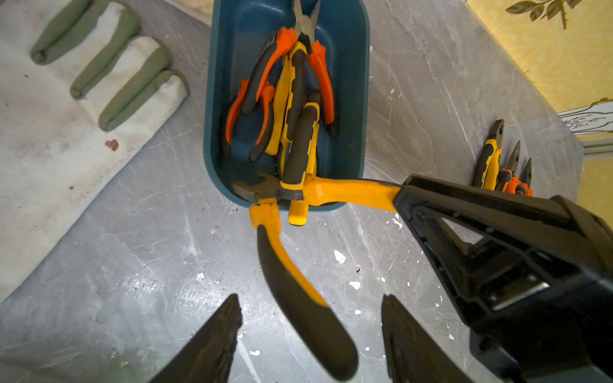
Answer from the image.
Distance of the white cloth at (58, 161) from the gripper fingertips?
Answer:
248 mm
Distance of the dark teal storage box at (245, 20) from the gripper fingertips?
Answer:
294 mm
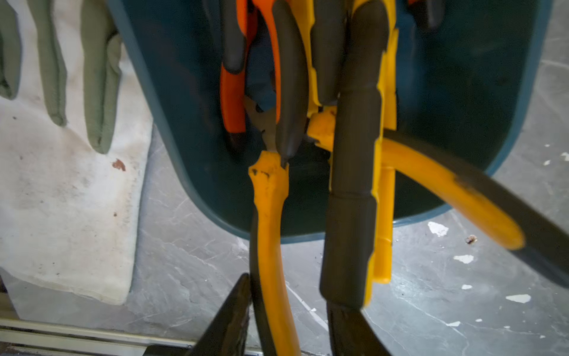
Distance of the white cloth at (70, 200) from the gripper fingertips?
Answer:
203 mm
